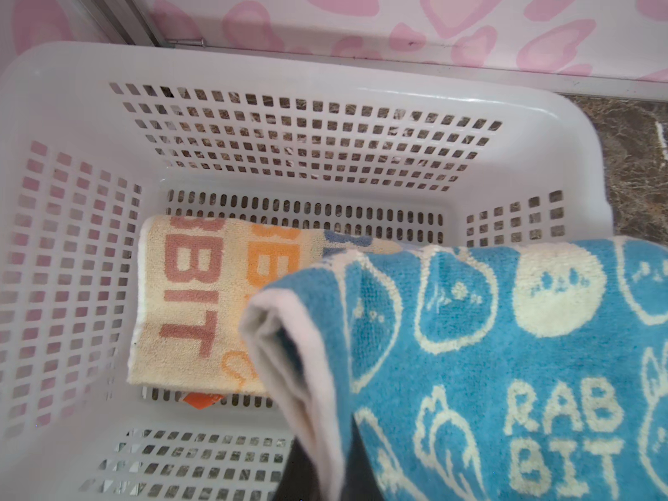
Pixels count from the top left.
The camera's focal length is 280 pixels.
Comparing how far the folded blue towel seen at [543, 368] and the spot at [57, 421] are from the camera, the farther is the spot at [57, 421].
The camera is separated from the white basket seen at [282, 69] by 16 centimetres.
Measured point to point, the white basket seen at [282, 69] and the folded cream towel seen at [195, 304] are 17 centimetres apart.
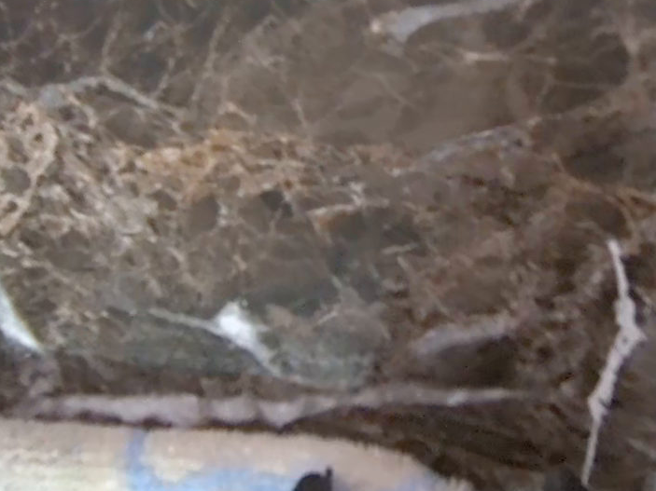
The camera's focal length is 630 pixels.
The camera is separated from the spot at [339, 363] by 11 centimetres.
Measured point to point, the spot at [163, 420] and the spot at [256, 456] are 2 centimetres apart.
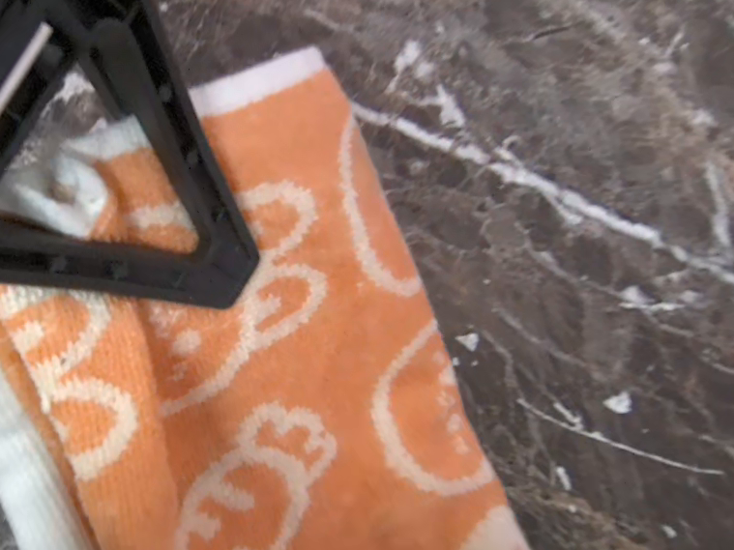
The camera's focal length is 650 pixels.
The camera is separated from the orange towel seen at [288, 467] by 17 centimetres.
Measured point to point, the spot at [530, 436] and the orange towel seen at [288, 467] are 10 centimetres apart.
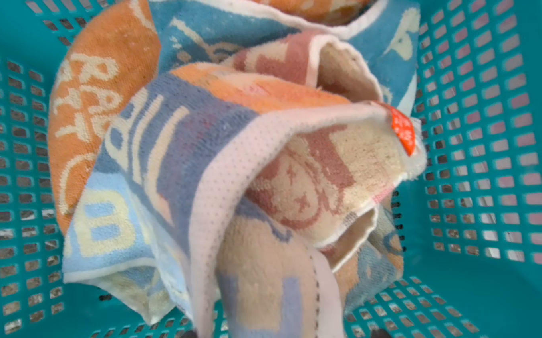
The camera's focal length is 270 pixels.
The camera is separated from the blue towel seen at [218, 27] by 15 centimetres.
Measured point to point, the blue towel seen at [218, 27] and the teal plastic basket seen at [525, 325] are 22 centimetres apart.
